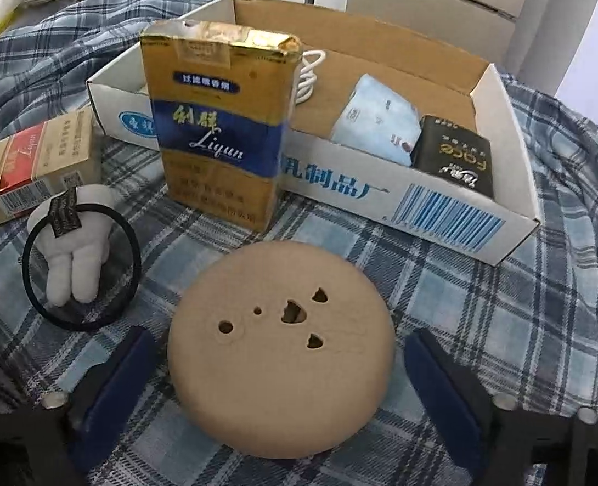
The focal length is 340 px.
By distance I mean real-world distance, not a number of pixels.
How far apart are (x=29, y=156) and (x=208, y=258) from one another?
0.392ft

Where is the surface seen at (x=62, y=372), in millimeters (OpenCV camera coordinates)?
(-94, 53, 104)

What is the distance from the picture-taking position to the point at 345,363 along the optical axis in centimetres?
9.8

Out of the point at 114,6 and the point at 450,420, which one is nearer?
the point at 450,420

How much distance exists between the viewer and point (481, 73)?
0.754ft

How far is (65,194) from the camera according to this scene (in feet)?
0.39

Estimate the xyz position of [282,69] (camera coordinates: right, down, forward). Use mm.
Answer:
(-4, -52, 91)

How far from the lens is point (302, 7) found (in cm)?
23.8

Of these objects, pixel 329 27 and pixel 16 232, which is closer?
pixel 16 232

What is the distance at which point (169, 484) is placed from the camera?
0.09 m

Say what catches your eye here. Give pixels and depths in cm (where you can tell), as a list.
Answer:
- round tan foam disc [281, 352]: 9.9 cm
- black pack [456, 159]: 16.4 cm
- white plush hair tie [78, 249]
- tissue pack [381, 126]: 15.3 cm
- open cardboard box [388, 194]: 14.3 cm

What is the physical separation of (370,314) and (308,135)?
0.07m

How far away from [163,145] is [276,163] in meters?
0.05

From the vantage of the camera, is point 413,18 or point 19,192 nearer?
point 19,192

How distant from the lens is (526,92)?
9.71 inches

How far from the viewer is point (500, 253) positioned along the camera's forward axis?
5.75 inches

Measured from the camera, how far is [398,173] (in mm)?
131

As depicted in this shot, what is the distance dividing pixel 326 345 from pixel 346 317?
0.46 inches
